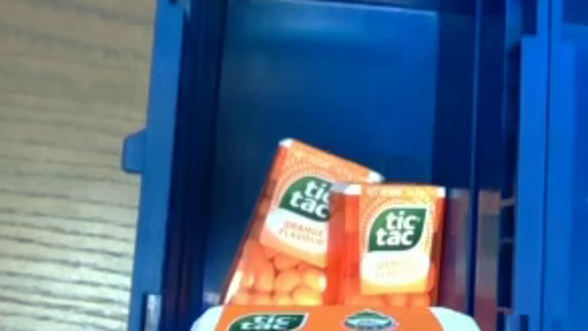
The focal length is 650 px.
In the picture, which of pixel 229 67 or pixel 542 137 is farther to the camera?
pixel 229 67

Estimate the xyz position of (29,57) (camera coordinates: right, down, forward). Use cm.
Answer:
(-9.6, -3.9, 24.0)

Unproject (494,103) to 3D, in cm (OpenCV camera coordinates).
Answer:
(5.4, -1.7, 17.4)

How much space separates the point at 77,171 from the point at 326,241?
0.100m

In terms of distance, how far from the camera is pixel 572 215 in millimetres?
234

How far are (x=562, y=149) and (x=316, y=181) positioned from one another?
0.072 metres

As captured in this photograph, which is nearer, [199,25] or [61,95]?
[199,25]

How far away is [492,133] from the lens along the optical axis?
0.174m

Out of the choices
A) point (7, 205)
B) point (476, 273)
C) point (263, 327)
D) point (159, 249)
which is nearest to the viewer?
point (263, 327)

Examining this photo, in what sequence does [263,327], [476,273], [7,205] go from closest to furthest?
[263,327]
[476,273]
[7,205]

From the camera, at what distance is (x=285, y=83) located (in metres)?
0.235

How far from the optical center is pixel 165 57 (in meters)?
0.151

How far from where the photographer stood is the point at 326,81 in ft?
0.774

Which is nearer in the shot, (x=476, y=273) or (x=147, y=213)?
(x=147, y=213)

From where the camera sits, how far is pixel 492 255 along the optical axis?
163mm

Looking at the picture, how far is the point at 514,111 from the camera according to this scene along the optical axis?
16.2 cm

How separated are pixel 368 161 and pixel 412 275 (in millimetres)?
62

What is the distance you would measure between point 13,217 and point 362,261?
128mm

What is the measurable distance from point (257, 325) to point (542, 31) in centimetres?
11.3

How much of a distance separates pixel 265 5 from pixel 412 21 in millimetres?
54

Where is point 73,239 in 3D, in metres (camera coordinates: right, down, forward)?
(-0.078, 0.026, 0.231)

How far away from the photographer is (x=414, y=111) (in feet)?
0.773

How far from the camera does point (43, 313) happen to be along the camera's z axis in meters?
0.227
